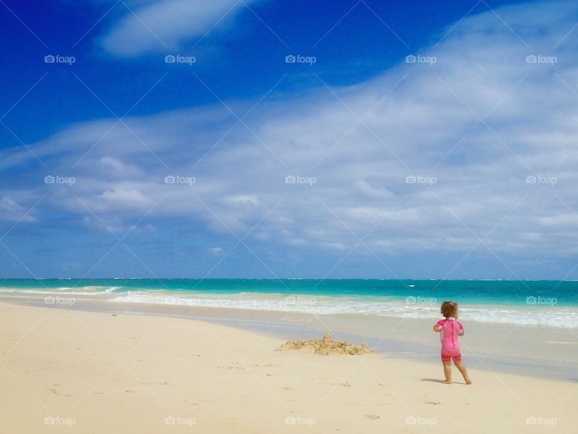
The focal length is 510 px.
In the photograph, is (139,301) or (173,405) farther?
(139,301)

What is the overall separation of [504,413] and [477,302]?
32.8m

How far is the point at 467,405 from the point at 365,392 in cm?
138

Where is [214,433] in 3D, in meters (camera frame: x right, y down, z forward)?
(-0.75, 2.16, 5.10)

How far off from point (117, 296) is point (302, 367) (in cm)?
3522

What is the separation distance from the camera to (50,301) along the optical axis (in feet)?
110

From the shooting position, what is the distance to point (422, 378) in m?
8.41

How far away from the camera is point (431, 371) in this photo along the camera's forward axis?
9.12 meters

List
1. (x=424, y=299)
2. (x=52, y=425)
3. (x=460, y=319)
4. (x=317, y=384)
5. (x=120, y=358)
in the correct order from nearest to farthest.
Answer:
(x=52, y=425), (x=317, y=384), (x=120, y=358), (x=460, y=319), (x=424, y=299)

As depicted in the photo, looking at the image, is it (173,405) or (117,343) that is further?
(117,343)

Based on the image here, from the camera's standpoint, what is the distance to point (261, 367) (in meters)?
8.86

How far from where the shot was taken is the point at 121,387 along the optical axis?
673cm

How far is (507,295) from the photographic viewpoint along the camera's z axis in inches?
1742

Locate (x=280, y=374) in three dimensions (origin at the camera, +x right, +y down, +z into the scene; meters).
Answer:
(-0.13, 2.56, 8.29)

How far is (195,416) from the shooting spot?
5.60 m

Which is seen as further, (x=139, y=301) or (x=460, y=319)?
(x=139, y=301)

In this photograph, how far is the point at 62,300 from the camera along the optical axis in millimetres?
35875

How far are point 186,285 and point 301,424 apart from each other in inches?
2987

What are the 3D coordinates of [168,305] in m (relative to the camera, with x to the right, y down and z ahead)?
(-7.03, 5.16, 29.80)

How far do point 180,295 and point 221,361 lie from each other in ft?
117

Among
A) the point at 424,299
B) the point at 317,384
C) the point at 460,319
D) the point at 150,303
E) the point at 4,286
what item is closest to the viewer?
the point at 317,384

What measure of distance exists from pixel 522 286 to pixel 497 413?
216ft

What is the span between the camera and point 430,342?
13016 millimetres
